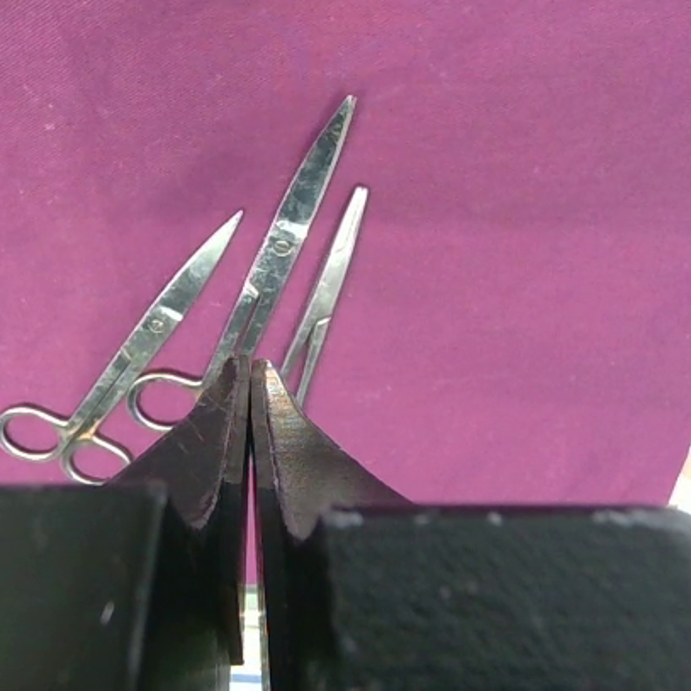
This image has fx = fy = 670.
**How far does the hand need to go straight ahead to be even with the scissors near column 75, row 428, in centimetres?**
Along the tool axis, the scissors near column 75, row 428 sits beyond the tool tip by 3.5 centimetres.

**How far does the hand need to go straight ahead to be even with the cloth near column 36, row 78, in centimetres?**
Along the tool axis, the cloth near column 36, row 78 sits beyond the tool tip by 6.5 centimetres.

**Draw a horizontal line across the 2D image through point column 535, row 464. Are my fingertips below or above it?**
In the 2D image, the fingertips are above point column 535, row 464.

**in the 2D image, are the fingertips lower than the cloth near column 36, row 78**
Yes.

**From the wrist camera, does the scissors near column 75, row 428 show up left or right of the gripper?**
Measured against the claw, the scissors near column 75, row 428 lies left.

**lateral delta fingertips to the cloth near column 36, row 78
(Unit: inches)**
The arm's lateral step to align the jaws with the cloth near column 36, row 78 is 2.1 inches left.

